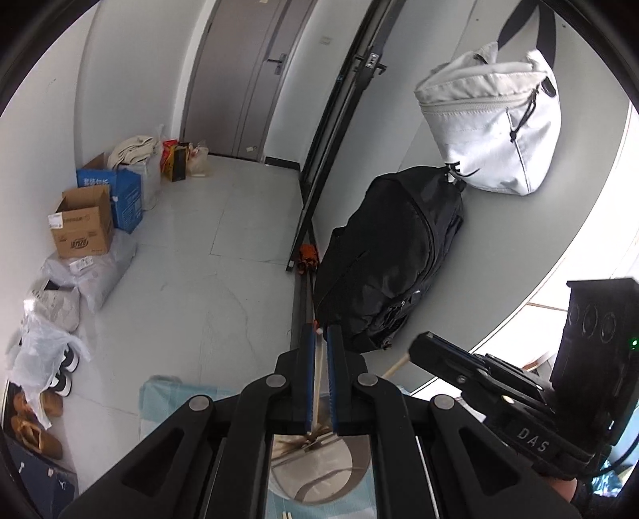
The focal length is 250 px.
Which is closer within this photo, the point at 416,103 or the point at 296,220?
the point at 416,103

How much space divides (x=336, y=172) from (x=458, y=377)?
122.2cm

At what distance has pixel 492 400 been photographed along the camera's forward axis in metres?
0.084

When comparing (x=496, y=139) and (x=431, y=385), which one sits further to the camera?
(x=431, y=385)

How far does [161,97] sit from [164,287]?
1.546 m

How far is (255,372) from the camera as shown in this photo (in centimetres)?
77.6

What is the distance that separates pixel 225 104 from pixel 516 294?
2.393 metres

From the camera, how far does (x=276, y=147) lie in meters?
2.108

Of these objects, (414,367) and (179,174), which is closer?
(414,367)

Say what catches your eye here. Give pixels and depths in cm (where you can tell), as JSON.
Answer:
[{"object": "round grey holder", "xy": [320, 475], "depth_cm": 19.7}, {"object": "light blue mat", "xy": [159, 399], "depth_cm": 26.8}, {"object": "pale wooden chopstick", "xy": [315, 383]}, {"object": "black backpack", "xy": [391, 271], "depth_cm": 42.0}, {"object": "black pole", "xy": [320, 167]}, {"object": "hanging white bag", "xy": [491, 131], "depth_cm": 21.8}]

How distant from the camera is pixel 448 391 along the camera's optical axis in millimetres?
459

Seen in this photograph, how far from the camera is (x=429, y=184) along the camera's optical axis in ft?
1.342

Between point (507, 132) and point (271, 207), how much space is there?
1520 mm

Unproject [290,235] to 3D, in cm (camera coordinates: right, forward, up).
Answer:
(-16.7, 142.2, 21.4)

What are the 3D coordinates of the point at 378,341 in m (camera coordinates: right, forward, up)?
(0.130, 0.517, -0.151)

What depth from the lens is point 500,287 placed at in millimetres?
327

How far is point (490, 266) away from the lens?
0.351 metres

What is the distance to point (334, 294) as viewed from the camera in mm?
575
